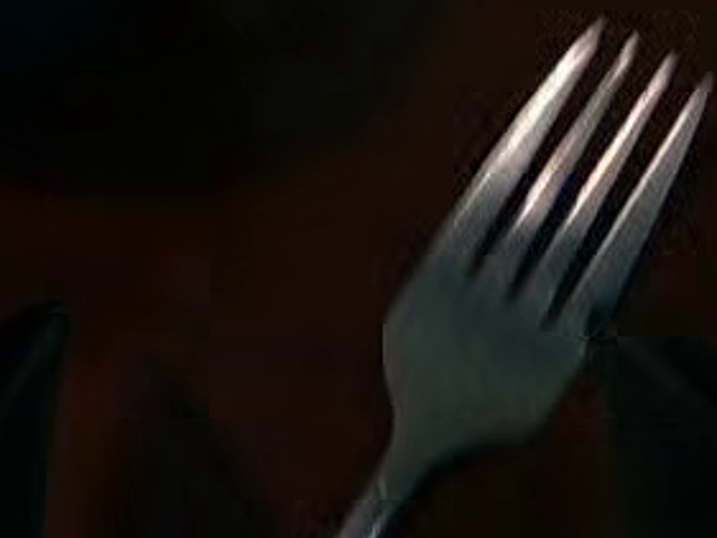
1. Estimate, in the real 3D scene, the distance from the fork at (519, 291) to the spot at pixel (151, 256). Give it in centimeters. Number only.
4.8
2. From the viewpoint of this shot, is the fork at (519, 291) under 6 cm away? Write 1 for yes and 0 for no.
0
3. Please report the distance between the lens and the spot at pixel (639, 355). Give it in centimeters. Number only.
10.2
4. Quick one: depth of the spot at pixel (557, 156)? Give it in centimeters. Number only.
14.6
